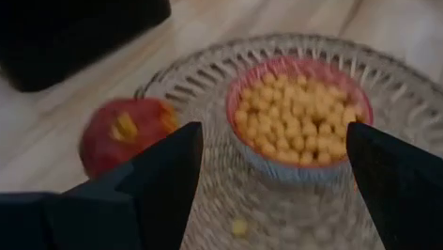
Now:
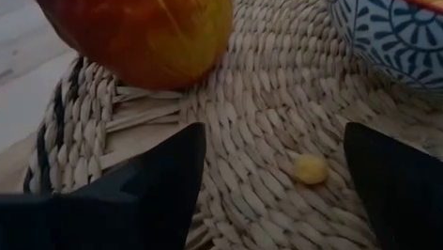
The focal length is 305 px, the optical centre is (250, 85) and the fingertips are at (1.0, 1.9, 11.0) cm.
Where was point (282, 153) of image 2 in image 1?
[225, 221]
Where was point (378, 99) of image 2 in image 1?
[268, 180]
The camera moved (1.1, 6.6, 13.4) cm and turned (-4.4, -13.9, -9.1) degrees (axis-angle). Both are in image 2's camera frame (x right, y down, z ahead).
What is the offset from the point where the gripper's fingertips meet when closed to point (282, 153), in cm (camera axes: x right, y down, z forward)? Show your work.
Same point in image 1: (225, 221)
Lens distortion: small
Corrected for the turn = (225, 221) rotated by (4.4, 13.9, 9.1) degrees = (280, 194)
Shift in y = 194 - 153 = 41 px
Pixels from centre = 194 - 85 = 109 px
Depth = (focal length × move down - pixels from centre × move ahead) / shift = (305 × 6.6 - 109 × 13.4) / 41 = (2013 - 1460.6) / 41 = 552.4 / 41 = 13.5 cm
Right of the camera = (x - centre x) × depth / focal length = (282 - 250) × 13.5 / 305 = 1.4 cm
Down from the camera = (y - centre y) × depth / focal length = (153 - 85) × 13.5 / 305 = 3.0 cm
From the fingertips = (right, down, depth) - fingertips = (1.4, 3.0, 13.5) - (1.0, 1.9, 11.0) = (0.4, 1.1, 2.5) cm
Between the fingers? no
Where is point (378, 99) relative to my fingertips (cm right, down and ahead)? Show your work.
Same point in image 1: (268, 180)
Lens distortion: small
Corrected for the turn = (268, 180) rotated by (4.4, 13.9, 9.1) degrees = (329, 166)
Shift in y = 166 - 99 = 67 px
Pixels from centre = 166 - 85 = 81 px
Depth = (focal length × move down - pixels from centre × move ahead) / shift = (305 × 6.6 - 81 × 13.4) / 67 = (2013 - 1085.4) / 67 = 927.6 / 67 = 13.8 cm
Right of the camera = (x - centre x) × depth / focal length = (378 - 250) × 13.8 / 305 = 5.8 cm
Down from the camera = (y - centre y) × depth / focal length = (99 - 85) × 13.8 / 305 = 0.6 cm
From the fingertips = (right, down, depth) - fingertips = (5.8, 0.6, 13.8) - (1.0, 1.9, 11.0) = (4.8, -1.3, 2.8) cm
Between the fingers? no
